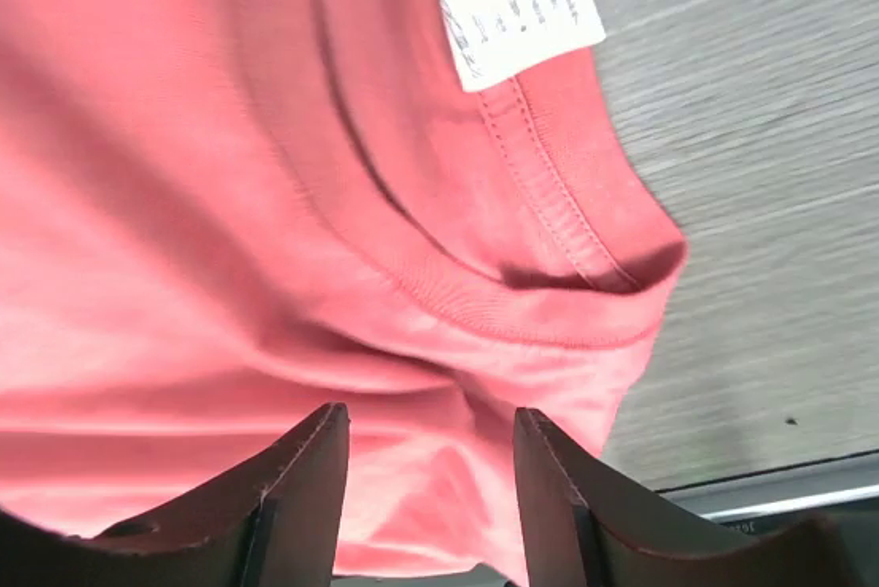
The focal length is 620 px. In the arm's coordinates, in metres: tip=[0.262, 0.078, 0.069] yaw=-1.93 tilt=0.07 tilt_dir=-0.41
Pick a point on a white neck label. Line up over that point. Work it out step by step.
White neck label: at (517, 16)
Spot straight below the gripper: (430, 268)
Error right in the picture ~ 0.020 m
Error up in the picture ~ 0.071 m
Picture right, in the arm's axes = (cos(yaw), sin(yaw)) = (cos(-1.93), sin(-1.93)) = (-0.352, -0.936)
Picture up, in the arm's axes = (-sin(yaw), cos(yaw)) = (0.936, -0.352)
Move = error right * picture right + error up * picture up = 0.020 * (-0.352, -0.936) + 0.071 * (0.936, -0.352) = (0.059, -0.044) m
Target = tip + move = (0.262, 0.078) + (0.059, -0.044) = (0.321, 0.034) m
Distance to move = sqrt(0.059**2 + (-0.044)**2) = 0.074 m
Lined up before the move (within 0.02 m)? 0.074 >= 0.02, so no
